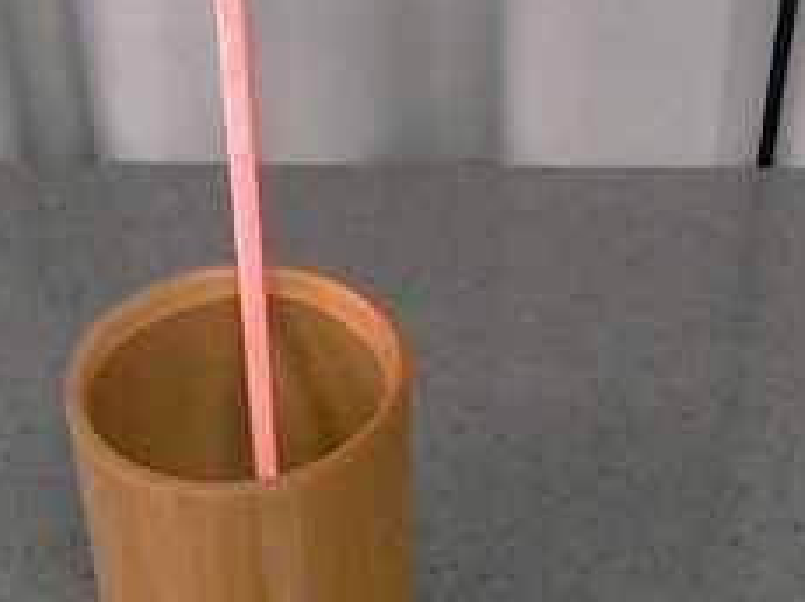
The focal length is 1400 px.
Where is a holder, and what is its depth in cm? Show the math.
Position in the image: (243, 572)
Edge pixels: (97, 553), (409, 549)
Size in the image = sqrt((409 - 97)**2 + (553 - 549)**2) = 312 px
Physical size ~ 7.5 cm
Depth = focal length * physical size / size in the image = 1400 * 7.5 / 312 = 33.7 cm
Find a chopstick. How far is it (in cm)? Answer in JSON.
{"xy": [243, 183], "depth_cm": 34.8}
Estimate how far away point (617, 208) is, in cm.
61.8
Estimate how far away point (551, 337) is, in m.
0.54
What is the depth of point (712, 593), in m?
0.43
